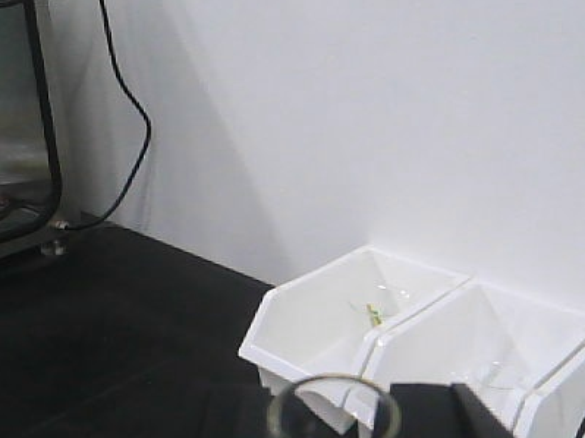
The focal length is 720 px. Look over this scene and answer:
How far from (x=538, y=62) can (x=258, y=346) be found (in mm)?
420

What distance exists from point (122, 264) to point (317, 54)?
0.494 m

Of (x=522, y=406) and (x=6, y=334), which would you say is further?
(x=6, y=334)

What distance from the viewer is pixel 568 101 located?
70.9 cm

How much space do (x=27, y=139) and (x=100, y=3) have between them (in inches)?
9.33

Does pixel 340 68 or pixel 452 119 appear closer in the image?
pixel 452 119

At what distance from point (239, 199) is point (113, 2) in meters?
0.377

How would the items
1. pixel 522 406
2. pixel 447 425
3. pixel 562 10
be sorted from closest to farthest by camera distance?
1. pixel 447 425
2. pixel 522 406
3. pixel 562 10

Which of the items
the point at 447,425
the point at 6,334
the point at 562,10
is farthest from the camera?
the point at 6,334

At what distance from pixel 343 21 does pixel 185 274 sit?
1.575ft

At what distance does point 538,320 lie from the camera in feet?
2.576

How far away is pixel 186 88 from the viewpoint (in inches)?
43.58

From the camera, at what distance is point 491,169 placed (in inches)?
31.02

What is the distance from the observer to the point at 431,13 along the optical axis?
0.790 m

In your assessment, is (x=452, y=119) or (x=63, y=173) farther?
(x=63, y=173)

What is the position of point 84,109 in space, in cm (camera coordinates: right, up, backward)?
(-36.4, 19.3, -130.6)

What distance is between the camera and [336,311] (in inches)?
34.94

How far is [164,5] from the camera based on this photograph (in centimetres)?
108.8

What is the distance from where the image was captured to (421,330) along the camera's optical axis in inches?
29.58

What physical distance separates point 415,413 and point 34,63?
1116mm

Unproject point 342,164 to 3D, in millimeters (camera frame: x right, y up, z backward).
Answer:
(65, 70, -935)

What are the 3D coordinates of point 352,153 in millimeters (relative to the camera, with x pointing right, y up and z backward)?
(77, 84, -919)

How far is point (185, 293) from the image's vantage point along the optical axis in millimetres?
1078
